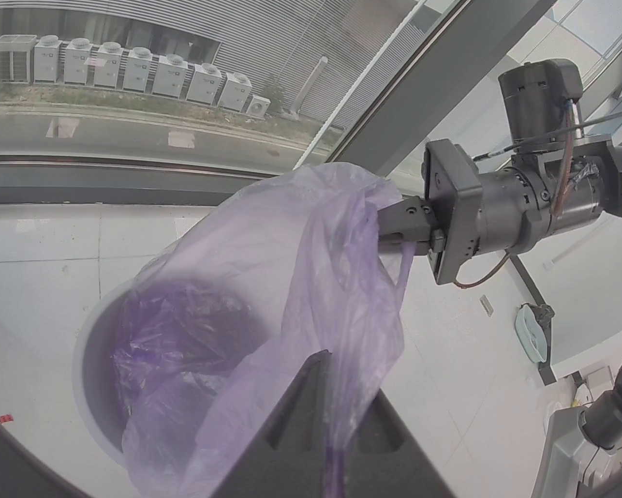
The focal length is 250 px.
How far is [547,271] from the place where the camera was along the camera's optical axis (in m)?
1.946

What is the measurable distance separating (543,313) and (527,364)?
595 millimetres

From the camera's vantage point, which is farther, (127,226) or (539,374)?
(539,374)

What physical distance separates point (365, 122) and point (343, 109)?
8.8 centimetres

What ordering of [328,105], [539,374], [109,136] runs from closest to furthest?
[109,136] → [328,105] → [539,374]

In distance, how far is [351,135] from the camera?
704 millimetres

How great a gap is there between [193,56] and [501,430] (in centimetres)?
153.0

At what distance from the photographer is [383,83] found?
0.578 meters

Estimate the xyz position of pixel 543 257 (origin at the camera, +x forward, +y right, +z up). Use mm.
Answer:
(1967, 2369, -135)

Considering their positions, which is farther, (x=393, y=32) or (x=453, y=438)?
(x=453, y=438)

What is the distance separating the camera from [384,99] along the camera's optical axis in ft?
1.982

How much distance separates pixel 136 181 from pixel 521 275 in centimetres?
314.0

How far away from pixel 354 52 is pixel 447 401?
41.16 inches

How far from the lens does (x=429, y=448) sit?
1.841ft

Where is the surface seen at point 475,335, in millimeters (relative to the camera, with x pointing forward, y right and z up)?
(1009, 758, -415)

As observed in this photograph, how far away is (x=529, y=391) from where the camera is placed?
1.016 m

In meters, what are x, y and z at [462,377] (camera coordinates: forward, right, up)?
(0.797, 0.558, -0.494)

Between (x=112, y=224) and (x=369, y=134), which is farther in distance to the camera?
(x=369, y=134)

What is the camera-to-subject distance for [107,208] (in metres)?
0.467

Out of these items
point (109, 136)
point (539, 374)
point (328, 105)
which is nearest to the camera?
point (109, 136)

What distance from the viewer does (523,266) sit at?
2142 millimetres

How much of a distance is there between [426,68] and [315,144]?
14.35 inches

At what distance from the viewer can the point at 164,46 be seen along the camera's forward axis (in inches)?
12.71
